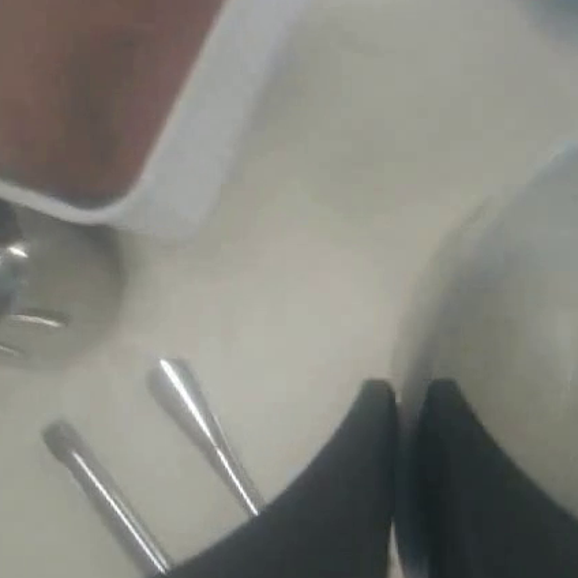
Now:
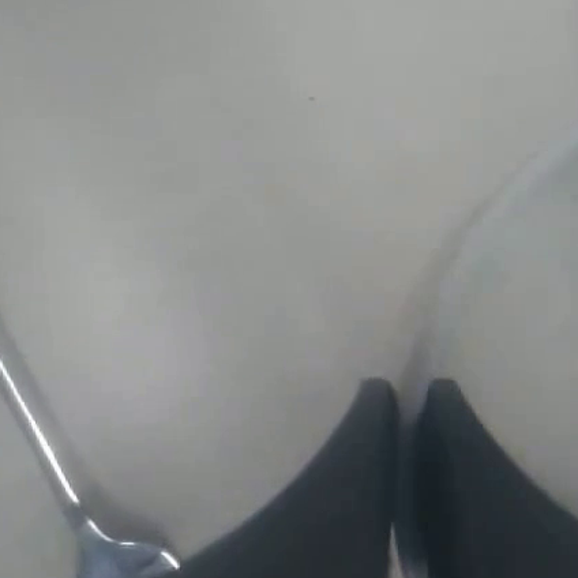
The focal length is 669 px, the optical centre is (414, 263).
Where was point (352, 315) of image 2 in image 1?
hidden
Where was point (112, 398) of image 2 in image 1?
hidden
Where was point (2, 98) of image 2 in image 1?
[248, 363]
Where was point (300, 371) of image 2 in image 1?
hidden
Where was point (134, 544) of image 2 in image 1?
out of view
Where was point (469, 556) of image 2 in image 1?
on the gripper
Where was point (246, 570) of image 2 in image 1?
on the gripper
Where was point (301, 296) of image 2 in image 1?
hidden
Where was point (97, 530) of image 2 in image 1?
out of view
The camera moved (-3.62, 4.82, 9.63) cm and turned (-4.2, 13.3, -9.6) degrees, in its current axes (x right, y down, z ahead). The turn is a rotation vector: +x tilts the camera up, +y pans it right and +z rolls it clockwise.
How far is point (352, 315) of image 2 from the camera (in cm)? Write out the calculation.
Match in image 1: hidden, so can't triangulate
Depth by eye ≈ 19.8 cm
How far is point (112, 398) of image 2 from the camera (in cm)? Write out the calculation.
Match in image 1: hidden, so can't triangulate
Depth by eye ≈ 17.9 cm
